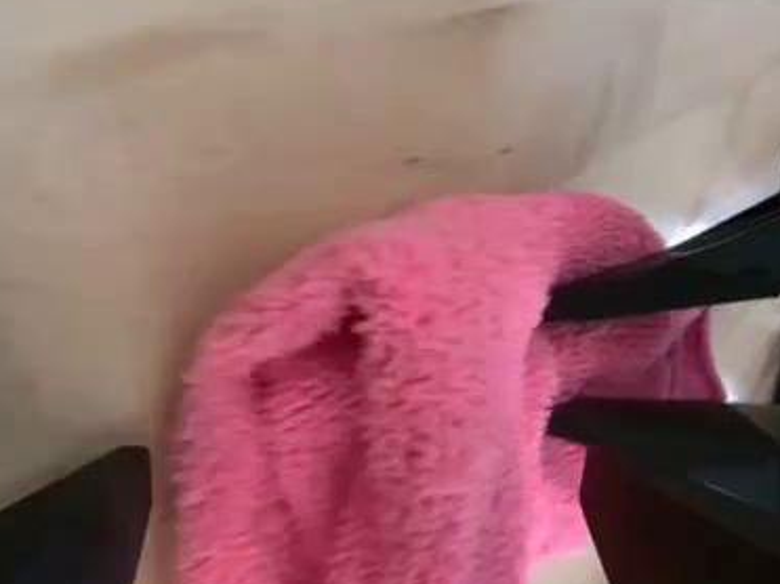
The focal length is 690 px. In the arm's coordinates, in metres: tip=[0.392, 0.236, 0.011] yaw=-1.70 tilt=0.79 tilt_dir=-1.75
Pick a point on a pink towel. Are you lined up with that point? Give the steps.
Pink towel: pixel (360, 459)
Where the gripper would land if it went straight down: (380, 471)
Error right in the image ~ 0.001 m
Error up in the image ~ -0.001 m
Image right, in the arm's axes = (cos(yaw), sin(yaw)) = (cos(-1.70), sin(-1.70)) = (-0.129, -0.992)
Image up, in the arm's axes = (-sin(yaw), cos(yaw)) = (0.992, -0.129)
Move = error right * image right + error up * image up = 0.001 * (-0.129, -0.992) + (-0.001) * (0.992, -0.129) = (-0.001, -0.001) m
Goal = tip + move = (0.392, 0.236) + (-0.001, -0.001) = (0.391, 0.235) m
Distance to move = sqrt((-0.001)**2 + (-0.001)**2) = 0.001 m
Lined up (within 0.02 m)? 0.001 < 0.02, so yes
